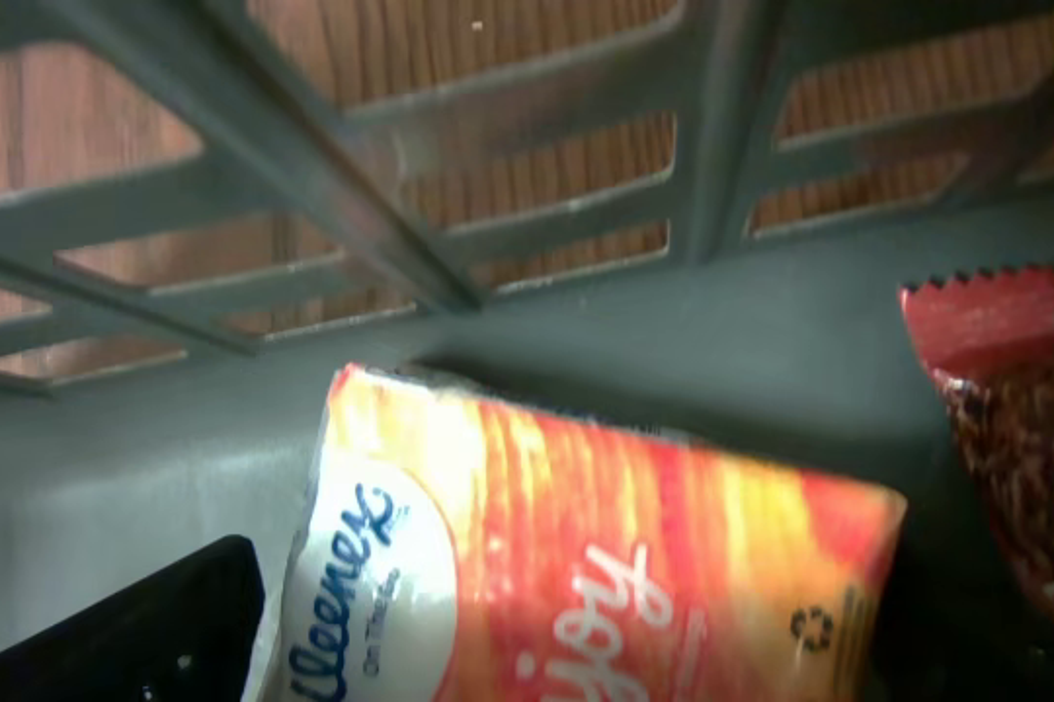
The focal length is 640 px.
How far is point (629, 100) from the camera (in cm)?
5.3
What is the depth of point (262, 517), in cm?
10.9
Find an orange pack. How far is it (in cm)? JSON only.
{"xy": [555, 558], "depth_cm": 7.4}
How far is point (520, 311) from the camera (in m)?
0.099
